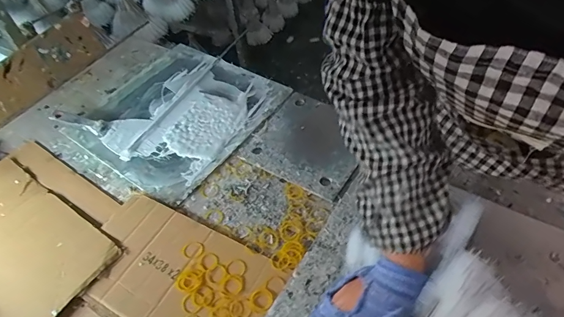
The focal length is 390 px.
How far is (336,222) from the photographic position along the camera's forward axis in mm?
585

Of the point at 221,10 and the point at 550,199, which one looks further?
the point at 221,10

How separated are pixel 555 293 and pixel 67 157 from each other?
0.802 meters

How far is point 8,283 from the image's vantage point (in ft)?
1.847

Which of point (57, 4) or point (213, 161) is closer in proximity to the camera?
point (213, 161)

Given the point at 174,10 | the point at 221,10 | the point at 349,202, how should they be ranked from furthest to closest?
the point at 221,10
the point at 174,10
the point at 349,202

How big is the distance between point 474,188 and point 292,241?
29.2 centimetres

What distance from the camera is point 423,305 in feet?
1.294

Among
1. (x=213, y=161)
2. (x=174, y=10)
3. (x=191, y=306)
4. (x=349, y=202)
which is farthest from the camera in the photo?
(x=174, y=10)

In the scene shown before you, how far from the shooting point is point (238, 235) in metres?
0.600

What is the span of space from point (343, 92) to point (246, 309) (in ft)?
1.016

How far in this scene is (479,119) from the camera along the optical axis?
0.309 m

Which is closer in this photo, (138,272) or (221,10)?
(138,272)

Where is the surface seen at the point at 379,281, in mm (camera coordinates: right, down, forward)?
(104, 131, 420)

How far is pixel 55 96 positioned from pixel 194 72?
0.300m

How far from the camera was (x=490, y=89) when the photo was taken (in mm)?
250

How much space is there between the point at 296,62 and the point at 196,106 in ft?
3.935

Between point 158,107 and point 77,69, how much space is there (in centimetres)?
26.1

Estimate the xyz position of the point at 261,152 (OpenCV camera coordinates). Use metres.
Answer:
(-0.036, -0.011, 0.696)

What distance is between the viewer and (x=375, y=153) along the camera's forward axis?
1.363 ft

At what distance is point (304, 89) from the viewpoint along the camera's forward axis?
186.4 centimetres

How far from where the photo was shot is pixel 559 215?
1.835 feet

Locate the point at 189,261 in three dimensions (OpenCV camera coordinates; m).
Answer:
(-0.134, 0.149, 0.571)
